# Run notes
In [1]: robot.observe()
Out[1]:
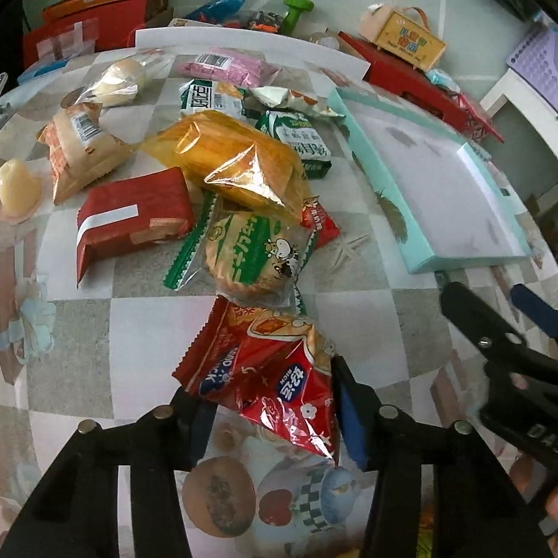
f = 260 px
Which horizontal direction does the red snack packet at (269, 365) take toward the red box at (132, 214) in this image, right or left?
Left
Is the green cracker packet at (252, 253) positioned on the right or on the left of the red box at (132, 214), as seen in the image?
Right
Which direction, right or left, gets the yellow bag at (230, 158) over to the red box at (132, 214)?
Left
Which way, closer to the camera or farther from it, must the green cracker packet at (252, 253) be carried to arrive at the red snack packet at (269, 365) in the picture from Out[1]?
Closer
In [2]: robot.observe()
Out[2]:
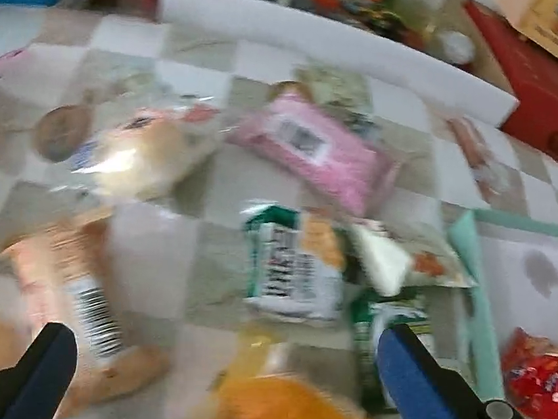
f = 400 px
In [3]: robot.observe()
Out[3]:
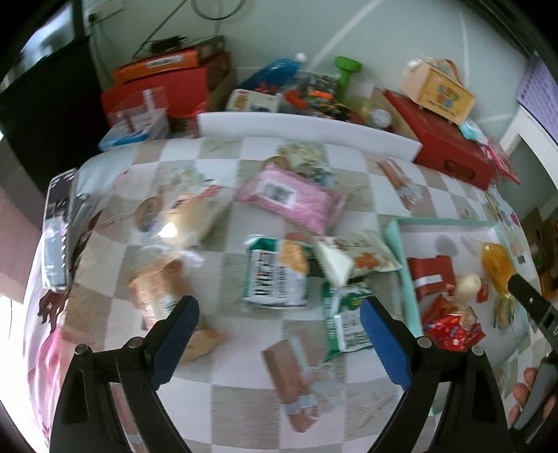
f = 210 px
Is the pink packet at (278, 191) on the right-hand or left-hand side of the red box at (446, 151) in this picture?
Left
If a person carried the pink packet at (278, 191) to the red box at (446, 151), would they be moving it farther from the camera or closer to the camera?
Farther
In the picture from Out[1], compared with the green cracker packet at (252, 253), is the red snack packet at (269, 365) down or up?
Down
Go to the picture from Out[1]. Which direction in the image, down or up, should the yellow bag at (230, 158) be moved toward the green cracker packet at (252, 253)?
Down
